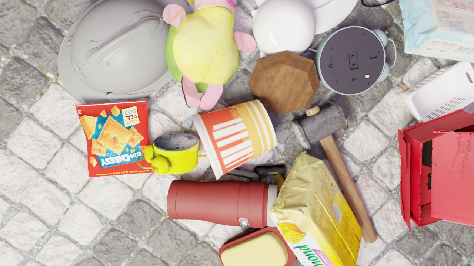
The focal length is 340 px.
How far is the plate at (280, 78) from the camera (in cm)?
61.7
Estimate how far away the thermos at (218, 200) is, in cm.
64.2
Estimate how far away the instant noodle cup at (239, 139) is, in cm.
61.6
